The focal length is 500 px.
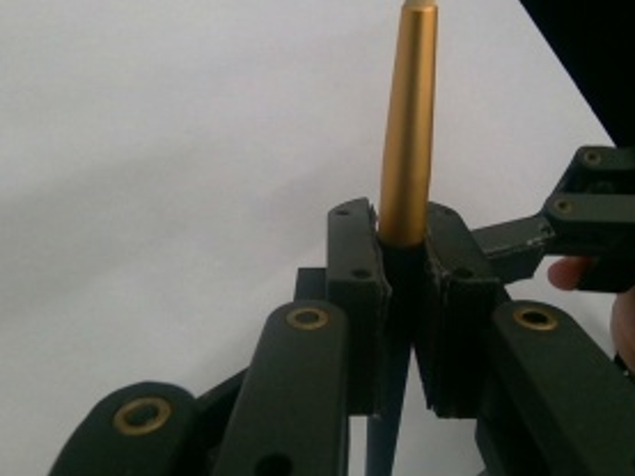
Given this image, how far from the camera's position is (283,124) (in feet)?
0.728

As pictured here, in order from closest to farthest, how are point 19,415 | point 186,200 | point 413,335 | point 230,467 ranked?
1. point 230,467
2. point 413,335
3. point 19,415
4. point 186,200

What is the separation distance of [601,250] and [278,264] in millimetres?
111

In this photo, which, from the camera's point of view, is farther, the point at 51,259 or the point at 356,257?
the point at 51,259

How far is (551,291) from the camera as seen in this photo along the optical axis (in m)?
0.302

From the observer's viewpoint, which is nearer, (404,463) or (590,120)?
(404,463)

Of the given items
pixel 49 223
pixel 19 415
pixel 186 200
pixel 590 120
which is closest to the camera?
pixel 19 415

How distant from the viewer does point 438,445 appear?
0.672ft

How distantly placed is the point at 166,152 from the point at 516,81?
0.319 meters

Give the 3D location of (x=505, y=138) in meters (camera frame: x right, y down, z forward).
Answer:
(0.134, -0.071, 0.348)

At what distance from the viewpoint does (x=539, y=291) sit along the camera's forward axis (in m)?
0.294

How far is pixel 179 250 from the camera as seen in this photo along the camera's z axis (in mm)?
170

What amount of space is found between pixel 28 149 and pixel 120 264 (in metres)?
0.044

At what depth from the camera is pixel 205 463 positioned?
62 mm

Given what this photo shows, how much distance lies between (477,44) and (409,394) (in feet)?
0.951

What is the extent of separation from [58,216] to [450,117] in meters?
0.239

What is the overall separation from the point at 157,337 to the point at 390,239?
0.094 metres

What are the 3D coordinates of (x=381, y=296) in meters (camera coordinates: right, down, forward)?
(0.010, 0.009, 0.079)

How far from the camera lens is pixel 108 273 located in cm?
15.4

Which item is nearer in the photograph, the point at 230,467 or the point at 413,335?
the point at 230,467

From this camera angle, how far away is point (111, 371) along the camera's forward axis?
0.144 m

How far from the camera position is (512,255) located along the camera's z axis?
0.454 ft

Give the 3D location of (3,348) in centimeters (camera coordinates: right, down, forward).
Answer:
(-8.1, 2.9, 13.1)
